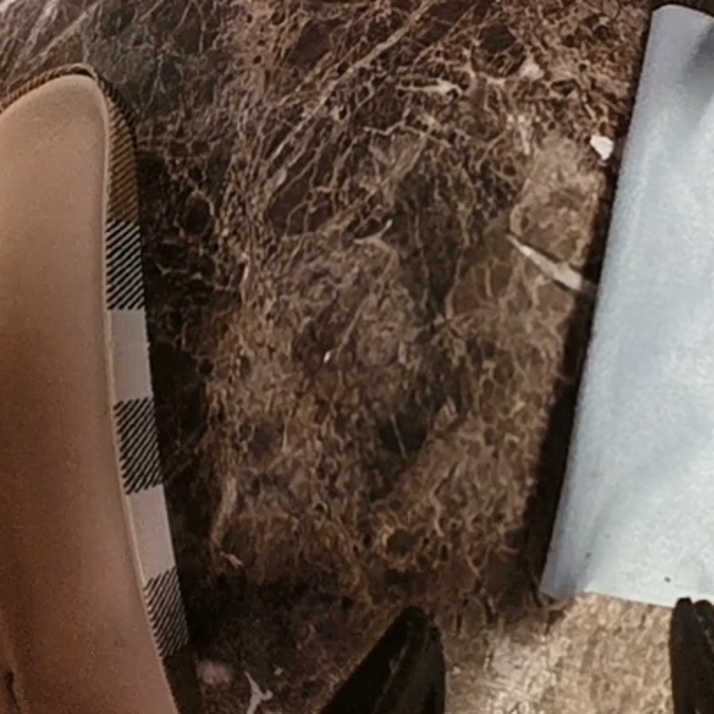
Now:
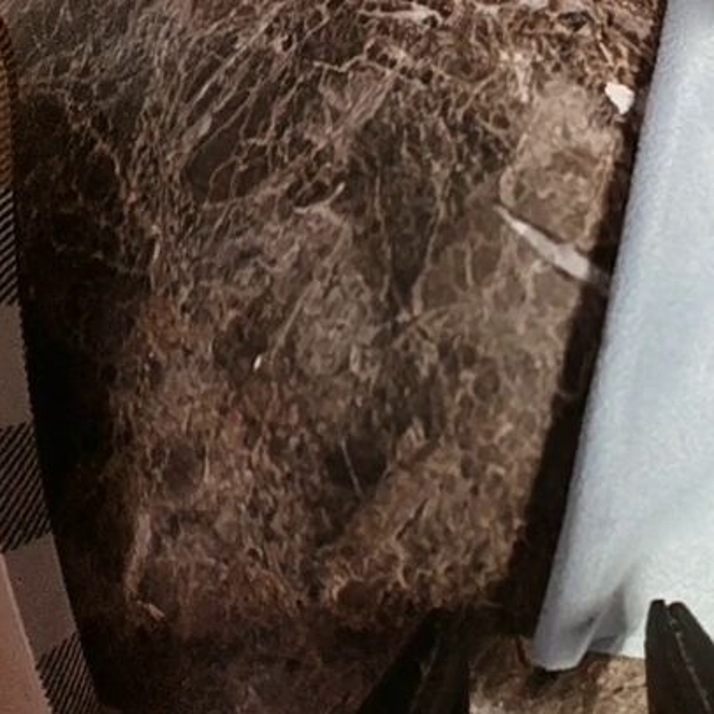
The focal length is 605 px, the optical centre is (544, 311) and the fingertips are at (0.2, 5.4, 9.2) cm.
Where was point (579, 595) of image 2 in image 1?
[579, 538]
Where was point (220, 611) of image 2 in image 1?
[290, 558]
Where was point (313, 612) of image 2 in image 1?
[366, 557]
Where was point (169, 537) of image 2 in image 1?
[251, 496]
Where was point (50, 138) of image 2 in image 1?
[153, 185]
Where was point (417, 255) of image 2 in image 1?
[448, 274]
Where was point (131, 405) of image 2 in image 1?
[224, 392]
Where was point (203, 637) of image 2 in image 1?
[274, 581]
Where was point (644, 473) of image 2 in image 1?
[626, 437]
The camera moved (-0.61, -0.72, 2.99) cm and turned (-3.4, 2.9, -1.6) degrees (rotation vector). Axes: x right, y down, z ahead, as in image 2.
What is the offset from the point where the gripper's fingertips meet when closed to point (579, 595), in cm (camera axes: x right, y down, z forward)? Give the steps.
Match in image 1: (579, 538)
Lens distortion: too large to triangulate
Depth ~ 9.5 cm
Right of the camera ~ 0.6 cm
Down from the camera ~ 4.8 cm
From the fingertips = (right, down, depth) - fingertips = (0.6, 4.8, 9.5) - (0.2, 5.4, 9.2) = (0.4, -0.6, 0.3) cm
Would the fingertips close on that exact spot? yes
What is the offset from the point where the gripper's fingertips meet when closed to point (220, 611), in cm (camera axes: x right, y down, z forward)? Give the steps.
Match in image 1: (290, 558)
Lens distortion: too large to triangulate
Depth ~ 8.6 cm
Right of the camera ~ -5.6 cm
Down from the camera ~ 5.2 cm
From the fingertips = (right, down, depth) - fingertips = (-5.6, 5.2, 8.6) - (0.2, 5.4, 9.2) = (-5.8, -0.2, -0.6) cm
Would the fingertips close on that exact spot? no
